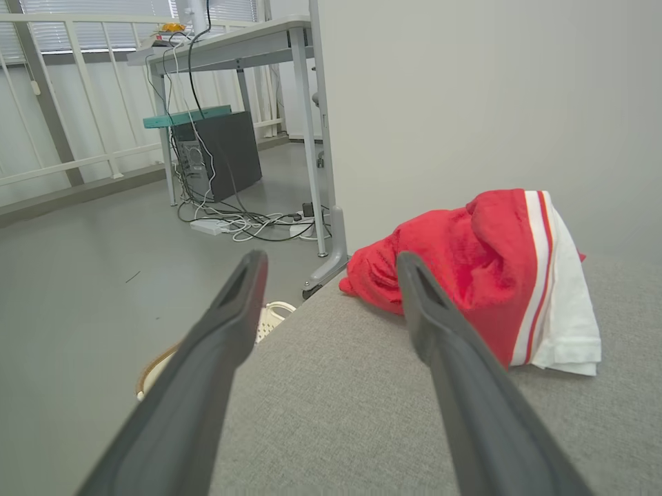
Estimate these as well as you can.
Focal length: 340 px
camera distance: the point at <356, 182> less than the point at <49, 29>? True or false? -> True.
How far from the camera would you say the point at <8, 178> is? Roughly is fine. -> 83 inches.
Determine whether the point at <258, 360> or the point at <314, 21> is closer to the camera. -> The point at <258, 360>.
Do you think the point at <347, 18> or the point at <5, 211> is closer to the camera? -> The point at <347, 18>.
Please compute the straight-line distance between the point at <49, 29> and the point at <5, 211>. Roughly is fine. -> 46 inches.
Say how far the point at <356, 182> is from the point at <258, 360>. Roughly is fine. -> 28 inches.
